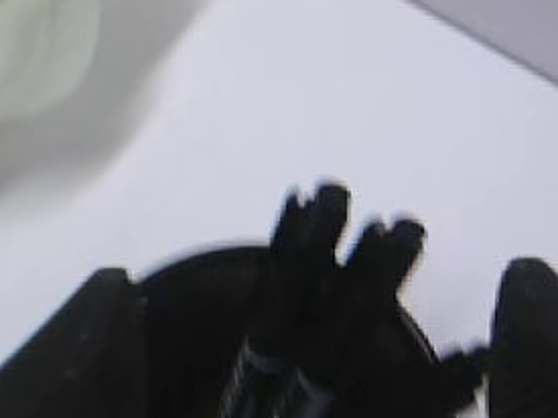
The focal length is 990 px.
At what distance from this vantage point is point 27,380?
93 mm

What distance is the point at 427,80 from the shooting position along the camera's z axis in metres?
0.34

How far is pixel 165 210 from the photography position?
319 millimetres

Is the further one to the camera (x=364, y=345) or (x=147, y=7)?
(x=147, y=7)

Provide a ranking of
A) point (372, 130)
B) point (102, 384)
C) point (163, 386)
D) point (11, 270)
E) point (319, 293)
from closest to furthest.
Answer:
point (102, 384) → point (319, 293) → point (163, 386) → point (11, 270) → point (372, 130)

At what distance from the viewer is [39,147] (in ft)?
1.06

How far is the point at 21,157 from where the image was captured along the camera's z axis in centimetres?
32.2

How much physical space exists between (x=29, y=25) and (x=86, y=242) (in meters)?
0.08

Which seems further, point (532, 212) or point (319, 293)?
point (532, 212)

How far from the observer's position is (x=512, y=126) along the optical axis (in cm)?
33.8

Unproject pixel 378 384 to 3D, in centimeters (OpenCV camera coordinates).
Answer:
(2.2, 3.9, 22.3)

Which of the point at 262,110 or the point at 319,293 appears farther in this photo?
the point at 262,110

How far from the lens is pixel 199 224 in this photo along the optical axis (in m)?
0.32

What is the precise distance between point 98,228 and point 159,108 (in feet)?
0.15

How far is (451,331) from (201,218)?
0.09 m

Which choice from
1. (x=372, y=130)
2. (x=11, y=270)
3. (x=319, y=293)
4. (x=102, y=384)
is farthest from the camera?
(x=372, y=130)

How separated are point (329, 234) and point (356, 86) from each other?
14.0cm

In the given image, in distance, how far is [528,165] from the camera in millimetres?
333

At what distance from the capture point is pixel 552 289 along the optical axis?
0.11 meters

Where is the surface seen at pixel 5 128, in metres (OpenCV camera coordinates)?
(-0.088, -0.026, 0.325)

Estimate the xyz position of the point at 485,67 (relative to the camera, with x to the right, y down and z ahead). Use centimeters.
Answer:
(7.3, -5.0, 34.7)

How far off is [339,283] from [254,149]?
4.84 inches

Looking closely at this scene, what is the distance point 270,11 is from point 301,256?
6.28 inches
